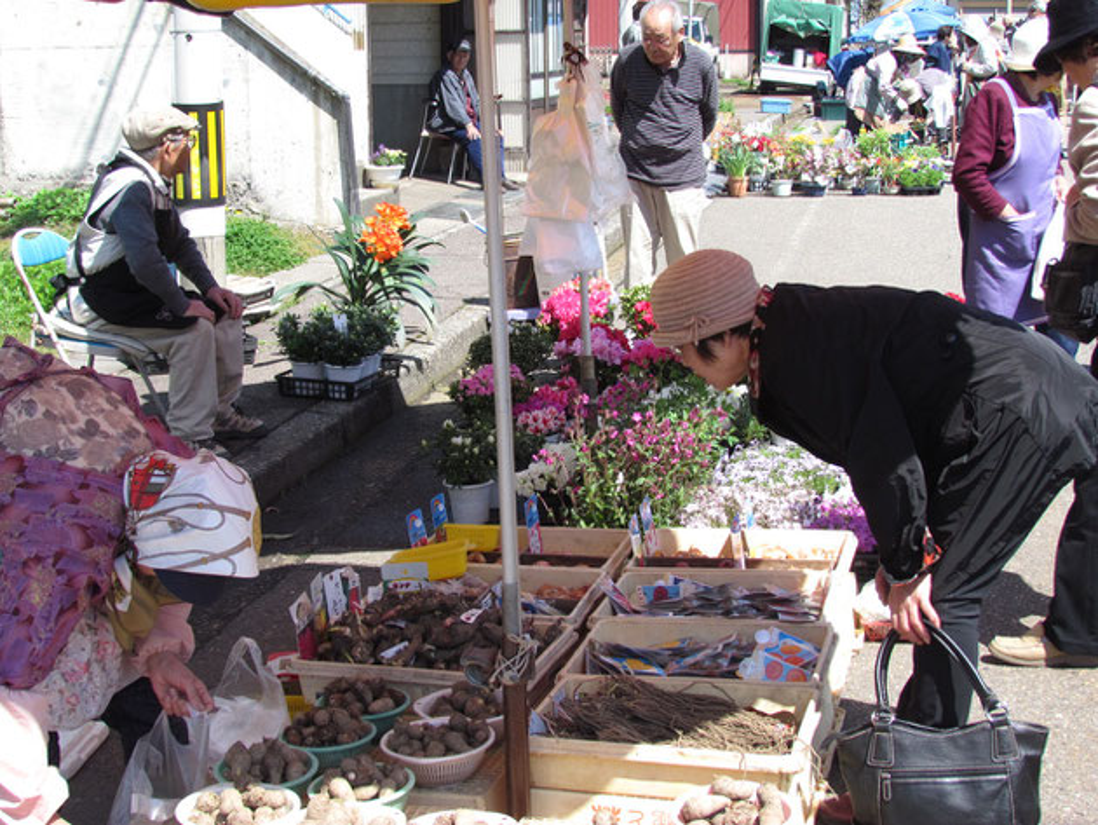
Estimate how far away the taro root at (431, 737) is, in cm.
293.9
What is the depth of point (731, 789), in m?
2.664
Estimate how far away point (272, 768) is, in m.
2.801
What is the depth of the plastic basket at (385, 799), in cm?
276.2
